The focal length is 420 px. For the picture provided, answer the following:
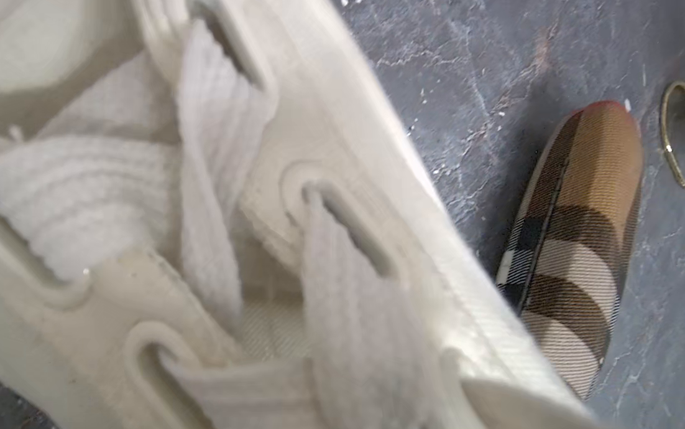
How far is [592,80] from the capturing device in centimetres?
29.7

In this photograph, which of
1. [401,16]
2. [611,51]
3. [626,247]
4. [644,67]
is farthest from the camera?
[644,67]

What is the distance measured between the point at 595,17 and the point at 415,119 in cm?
17.3

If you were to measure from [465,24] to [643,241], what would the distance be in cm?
20.1

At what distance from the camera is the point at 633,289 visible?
1.032 ft

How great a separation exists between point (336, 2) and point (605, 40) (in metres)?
0.211

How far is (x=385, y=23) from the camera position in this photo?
0.186 m

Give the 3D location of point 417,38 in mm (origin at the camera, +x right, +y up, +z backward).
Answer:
(29, 69, -199)

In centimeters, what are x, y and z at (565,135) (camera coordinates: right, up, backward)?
(10.3, 3.4, -23.9)

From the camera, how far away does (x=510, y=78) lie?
24.2 centimetres

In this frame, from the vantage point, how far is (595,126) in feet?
0.767

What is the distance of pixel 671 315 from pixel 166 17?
388mm

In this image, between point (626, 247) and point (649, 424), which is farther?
point (649, 424)

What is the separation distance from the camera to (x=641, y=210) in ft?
1.080

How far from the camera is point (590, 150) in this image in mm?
227

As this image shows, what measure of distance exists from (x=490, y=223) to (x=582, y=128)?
5.9 centimetres

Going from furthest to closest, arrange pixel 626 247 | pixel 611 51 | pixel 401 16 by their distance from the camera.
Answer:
pixel 611 51, pixel 626 247, pixel 401 16

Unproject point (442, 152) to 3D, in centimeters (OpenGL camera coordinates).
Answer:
(4.1, 2.5, -20.5)

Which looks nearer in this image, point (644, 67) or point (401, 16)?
point (401, 16)

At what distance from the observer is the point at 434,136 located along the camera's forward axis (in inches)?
7.93

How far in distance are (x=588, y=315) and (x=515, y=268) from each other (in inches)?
1.22

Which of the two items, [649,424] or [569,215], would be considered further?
[649,424]

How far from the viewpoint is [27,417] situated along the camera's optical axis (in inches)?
3.51
